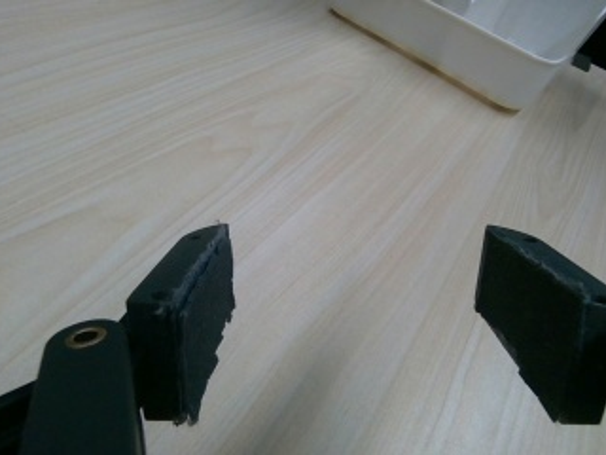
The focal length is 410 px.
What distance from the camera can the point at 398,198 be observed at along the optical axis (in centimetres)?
24.1

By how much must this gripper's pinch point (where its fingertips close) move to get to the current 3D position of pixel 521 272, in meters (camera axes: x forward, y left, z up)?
(-0.030, -0.031, -0.002)

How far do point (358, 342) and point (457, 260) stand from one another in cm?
8.0

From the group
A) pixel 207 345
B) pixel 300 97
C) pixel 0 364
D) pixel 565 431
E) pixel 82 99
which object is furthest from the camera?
pixel 300 97

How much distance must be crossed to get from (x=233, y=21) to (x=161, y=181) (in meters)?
0.195

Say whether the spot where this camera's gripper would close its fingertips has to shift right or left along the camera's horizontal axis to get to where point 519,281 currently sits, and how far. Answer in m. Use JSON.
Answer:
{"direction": "right", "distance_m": 0.031}

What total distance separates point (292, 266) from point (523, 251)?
0.399 feet

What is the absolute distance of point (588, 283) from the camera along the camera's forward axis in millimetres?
71

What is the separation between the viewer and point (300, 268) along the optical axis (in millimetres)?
194

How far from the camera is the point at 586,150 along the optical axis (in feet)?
1.088

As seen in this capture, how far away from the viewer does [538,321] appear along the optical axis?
0.255 feet

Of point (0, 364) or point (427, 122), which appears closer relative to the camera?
point (0, 364)

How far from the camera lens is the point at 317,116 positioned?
10.94 inches

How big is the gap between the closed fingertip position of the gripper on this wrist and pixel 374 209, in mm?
121

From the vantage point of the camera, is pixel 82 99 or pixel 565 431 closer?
pixel 565 431

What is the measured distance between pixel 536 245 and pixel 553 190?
23.7 cm

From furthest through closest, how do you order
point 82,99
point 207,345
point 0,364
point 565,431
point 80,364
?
point 82,99 → point 565,431 → point 0,364 → point 207,345 → point 80,364

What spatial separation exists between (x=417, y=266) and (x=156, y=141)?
0.511 feet

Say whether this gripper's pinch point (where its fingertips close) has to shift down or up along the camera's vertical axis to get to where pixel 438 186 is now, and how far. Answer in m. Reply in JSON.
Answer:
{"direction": "up", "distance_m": 0.033}

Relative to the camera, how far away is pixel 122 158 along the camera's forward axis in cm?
21.5

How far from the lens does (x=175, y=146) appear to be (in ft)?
0.751

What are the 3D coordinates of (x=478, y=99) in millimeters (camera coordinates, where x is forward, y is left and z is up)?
(347, -151, 110)

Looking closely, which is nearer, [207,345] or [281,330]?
[207,345]

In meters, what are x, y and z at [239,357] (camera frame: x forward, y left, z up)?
(0.160, 0.024, -0.050)

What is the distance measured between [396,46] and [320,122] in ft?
0.505

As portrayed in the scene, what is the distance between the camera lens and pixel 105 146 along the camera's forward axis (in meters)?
0.217

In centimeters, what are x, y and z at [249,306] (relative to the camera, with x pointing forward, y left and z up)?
(17.5, 2.3, -3.3)
